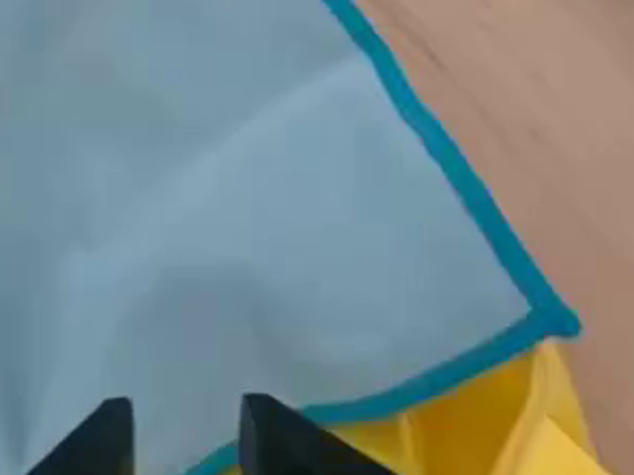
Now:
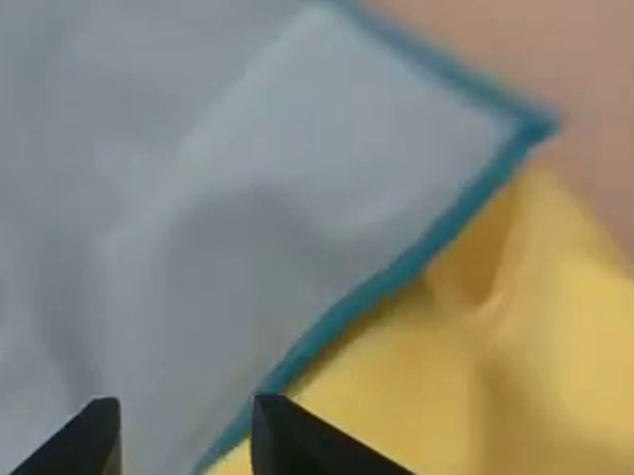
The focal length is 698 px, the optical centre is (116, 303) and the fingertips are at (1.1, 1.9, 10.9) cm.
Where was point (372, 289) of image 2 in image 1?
[339, 414]
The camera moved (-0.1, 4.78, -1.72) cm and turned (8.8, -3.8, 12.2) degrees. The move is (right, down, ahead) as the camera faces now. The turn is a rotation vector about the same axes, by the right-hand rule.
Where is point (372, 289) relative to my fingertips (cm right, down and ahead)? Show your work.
Match in image 1: (339, 414)
Lens distortion: small
With the camera's turn undone = (339, 414) rotated by (-8.8, 3.8, -12.2) degrees = (431, 472)
Parallax in y = 472 - 289 = 183 px
Pixels from centre = 472 - 303 = 169 px
Depth = (focal length * move down - pixels from centre * move ahead) / parallax = (698 * 4.78 - 169 * (-1.72)) / 183 = (3336.44 - (-290.68)) / 183 = 3627.12 / 183 = 19.8 cm
Right of the camera = (x - centre x) * depth / focal length = (372 - 116) * 19.8 / 698 = 7.3 cm
Down from the camera = (y - centre y) * depth / focal length = (289 - 303) * 19.8 / 698 = -0.4 cm
From the fingertips = (right, down, depth) - fingertips = (7.3, -0.4, 19.8) - (1.1, 1.9, 10.9) = (6.2, -2.3, 8.9) cm
Between the fingers? no
